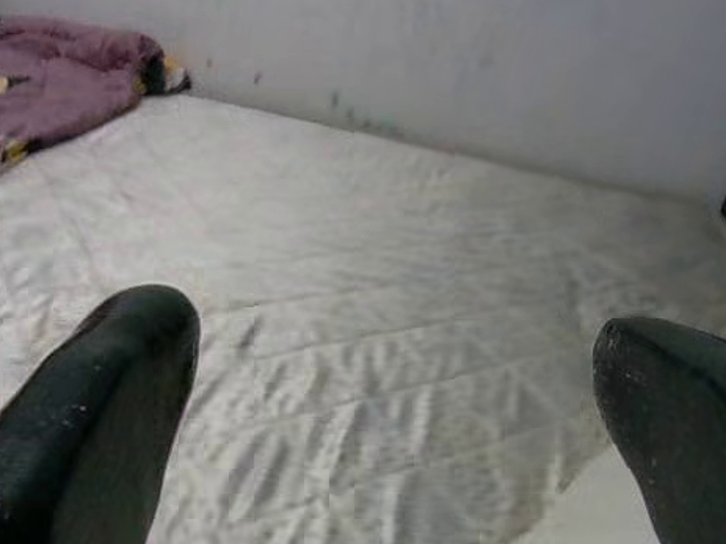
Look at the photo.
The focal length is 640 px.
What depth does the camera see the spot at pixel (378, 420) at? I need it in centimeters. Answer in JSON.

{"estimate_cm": 63.7}

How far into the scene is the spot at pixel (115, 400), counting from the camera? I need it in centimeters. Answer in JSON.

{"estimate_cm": 6.9}

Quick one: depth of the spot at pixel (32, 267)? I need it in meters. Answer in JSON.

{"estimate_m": 0.780}

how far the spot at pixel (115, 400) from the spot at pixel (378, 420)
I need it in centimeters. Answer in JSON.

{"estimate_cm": 58.5}

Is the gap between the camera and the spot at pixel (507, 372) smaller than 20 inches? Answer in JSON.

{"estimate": false}

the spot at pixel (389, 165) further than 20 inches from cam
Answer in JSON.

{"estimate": true}

